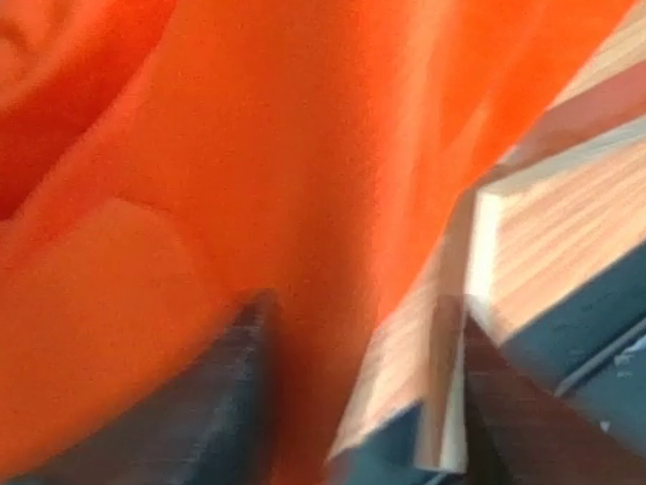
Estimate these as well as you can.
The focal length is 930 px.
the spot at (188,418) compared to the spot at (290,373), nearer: The spot at (188,418)
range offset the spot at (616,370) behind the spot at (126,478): 37.7 cm
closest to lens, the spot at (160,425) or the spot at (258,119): The spot at (160,425)
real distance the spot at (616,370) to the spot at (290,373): 35.1 cm
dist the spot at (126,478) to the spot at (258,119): 7.1 cm
